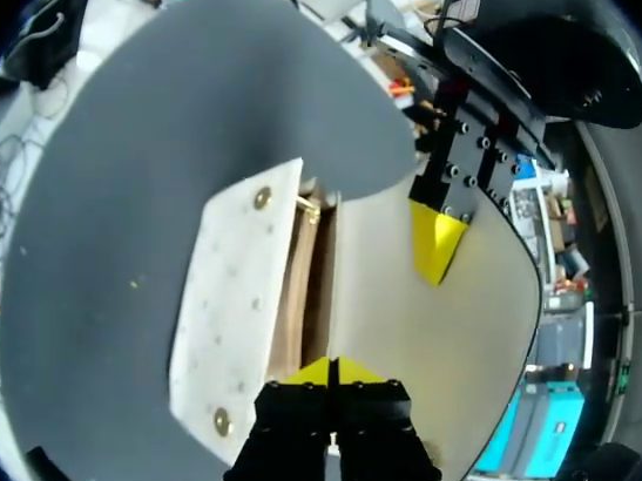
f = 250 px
Point 136,261 and point 178,103: distance?
A. 5 centimetres B. 18 centimetres C. 9 centimetres
Answer:
B.
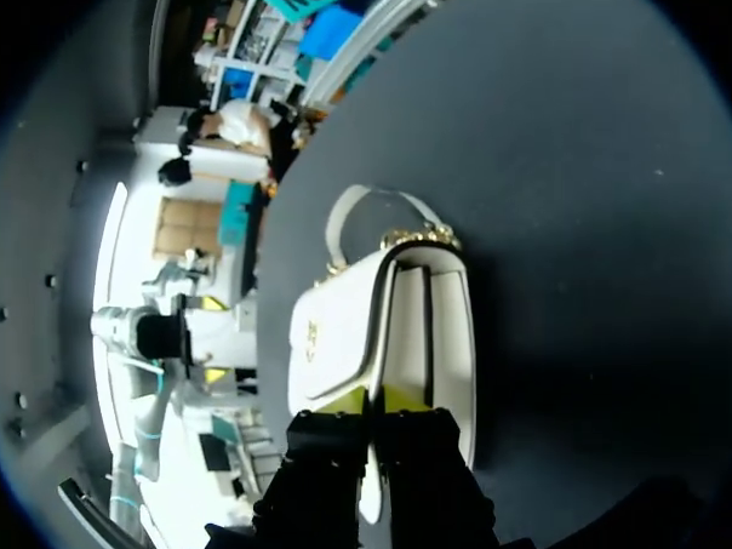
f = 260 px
Point 375,115 and point 293,286: distance?
A. 44 centimetres B. 31 centimetres C. 63 centimetres D. 22 centimetres
Answer:
B.
